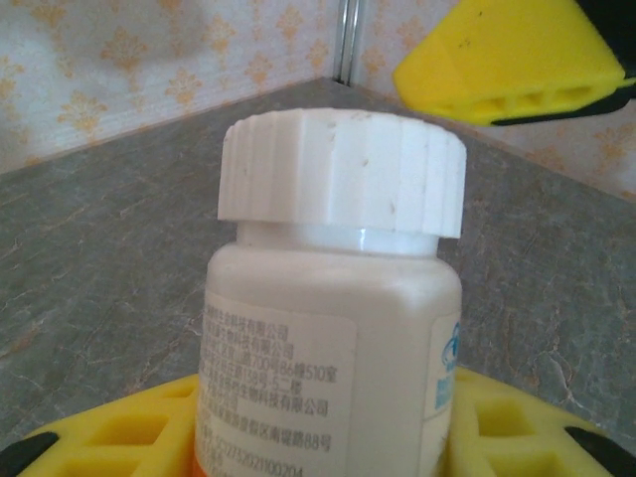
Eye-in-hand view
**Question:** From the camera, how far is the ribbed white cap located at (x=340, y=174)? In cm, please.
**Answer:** Depth: 5.2 centimetres.

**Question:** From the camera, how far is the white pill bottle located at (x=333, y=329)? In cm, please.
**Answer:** Depth: 5.1 centimetres.

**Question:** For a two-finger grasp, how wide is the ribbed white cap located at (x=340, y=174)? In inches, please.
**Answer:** About 0.6 inches across.

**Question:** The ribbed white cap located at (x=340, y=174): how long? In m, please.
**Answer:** Around 0.040 metres, longest side.

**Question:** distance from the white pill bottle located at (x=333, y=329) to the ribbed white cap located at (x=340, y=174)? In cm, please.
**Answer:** Best guess: 2.1 centimetres.

